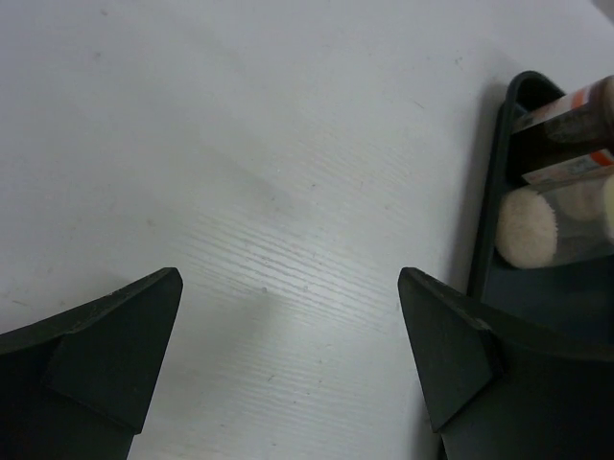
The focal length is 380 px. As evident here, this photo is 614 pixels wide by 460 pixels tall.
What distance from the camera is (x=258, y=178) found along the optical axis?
211 millimetres

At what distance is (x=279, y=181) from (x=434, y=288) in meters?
0.124

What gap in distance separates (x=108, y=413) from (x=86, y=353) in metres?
0.021

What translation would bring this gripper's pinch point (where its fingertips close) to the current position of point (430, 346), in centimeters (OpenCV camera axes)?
(4.5, 1.8, -3.5)

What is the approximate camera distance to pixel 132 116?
0.613 ft

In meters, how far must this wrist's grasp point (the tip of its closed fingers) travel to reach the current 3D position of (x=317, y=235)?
0.075

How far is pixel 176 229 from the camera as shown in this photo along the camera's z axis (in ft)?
0.614

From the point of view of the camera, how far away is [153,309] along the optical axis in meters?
0.126

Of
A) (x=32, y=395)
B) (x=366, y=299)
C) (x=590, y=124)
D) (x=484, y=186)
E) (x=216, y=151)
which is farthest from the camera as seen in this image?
(x=484, y=186)

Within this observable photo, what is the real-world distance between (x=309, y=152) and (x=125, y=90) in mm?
105

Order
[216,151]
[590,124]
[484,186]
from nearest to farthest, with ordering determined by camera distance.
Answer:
[216,151], [590,124], [484,186]

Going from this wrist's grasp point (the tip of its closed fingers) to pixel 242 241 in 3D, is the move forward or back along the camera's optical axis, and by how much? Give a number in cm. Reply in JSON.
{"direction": "forward", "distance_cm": 5.1}

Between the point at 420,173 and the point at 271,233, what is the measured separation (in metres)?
0.124

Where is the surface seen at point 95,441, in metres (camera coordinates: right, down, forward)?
(-0.051, 0.051, 0.092)

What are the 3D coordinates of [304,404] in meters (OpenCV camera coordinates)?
(0.003, 0.092, 0.201)

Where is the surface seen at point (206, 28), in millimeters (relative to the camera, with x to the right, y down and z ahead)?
(-53, -118, 212)

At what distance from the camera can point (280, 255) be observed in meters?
0.209

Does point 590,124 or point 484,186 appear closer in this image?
point 590,124

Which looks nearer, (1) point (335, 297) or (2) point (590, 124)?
(1) point (335, 297)

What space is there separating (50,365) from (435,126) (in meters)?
0.277

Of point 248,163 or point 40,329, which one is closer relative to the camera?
point 40,329

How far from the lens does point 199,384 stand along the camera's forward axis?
0.590 feet

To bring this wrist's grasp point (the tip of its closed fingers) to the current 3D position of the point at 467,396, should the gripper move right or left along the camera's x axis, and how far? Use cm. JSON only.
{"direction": "right", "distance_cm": 4.5}

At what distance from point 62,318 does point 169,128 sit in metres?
0.126

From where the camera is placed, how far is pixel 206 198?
19.6cm

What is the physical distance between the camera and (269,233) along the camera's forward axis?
208 mm

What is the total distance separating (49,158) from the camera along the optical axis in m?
0.168
